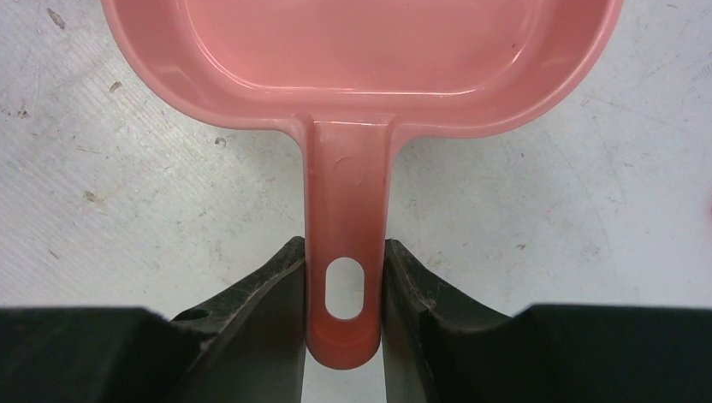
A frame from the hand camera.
[request] How much distance separates the camera from the surface at 536,62? Give it in cm. Round it. Answer in a sentence.
[reply] The z-distance from the camera to the surface at 536,62 is 12 cm.
[request] How much distance separates the camera from the pink dustpan at pixel 359,56? Give it in cm. Round it. Answer in a sentence.
[reply] The z-distance from the camera to the pink dustpan at pixel 359,56 is 13 cm.
[request] How much distance separates the camera from the surface at 385,135? Give it in cm. Round it. Answer in a sentence.
[reply] The z-distance from the camera to the surface at 385,135 is 11 cm.
[request] How much distance separates the camera from the surface at 194,223? Give it in cm. Round it. Answer in a sentence.
[reply] The z-distance from the camera to the surface at 194,223 is 22 cm.
[request] How much distance separates the camera from the surface at 383,304? Give it in cm. Round it. Answer in a sentence.
[reply] The z-distance from the camera to the surface at 383,304 is 13 cm.
[request] How much distance separates the camera from the surface at 293,359? Give it in cm. Round it. Answer in a sentence.
[reply] The z-distance from the camera to the surface at 293,359 is 11 cm.
[request] Is the surface at 388,287 further away from the camera than the surface at 494,177? Yes or no?
[reply] No
